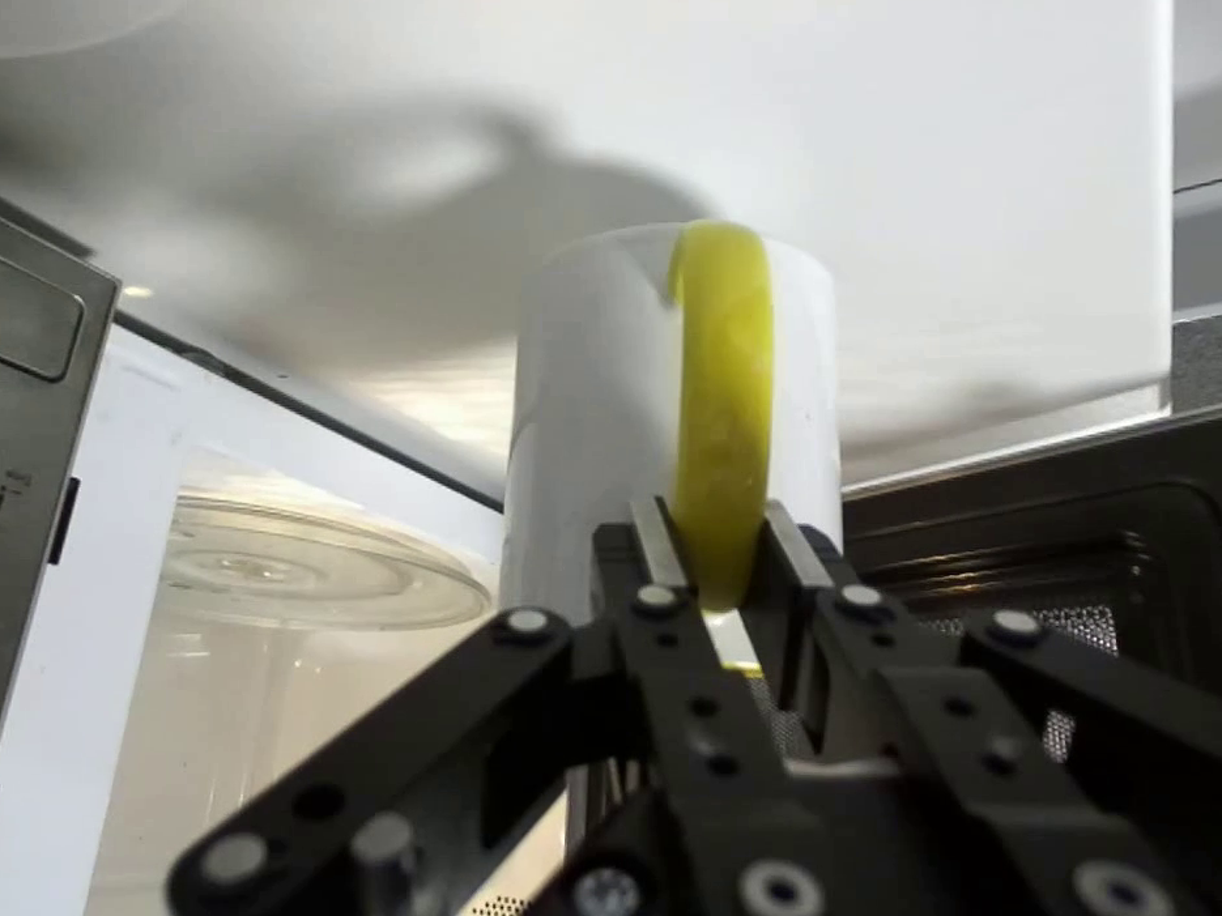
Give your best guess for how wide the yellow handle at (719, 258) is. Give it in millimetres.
16 millimetres

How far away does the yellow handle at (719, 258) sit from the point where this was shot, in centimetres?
16 centimetres

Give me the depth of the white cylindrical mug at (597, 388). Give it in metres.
0.18 metres

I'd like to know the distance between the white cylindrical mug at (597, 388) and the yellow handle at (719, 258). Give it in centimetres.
4 centimetres

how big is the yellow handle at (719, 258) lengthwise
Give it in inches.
3 inches

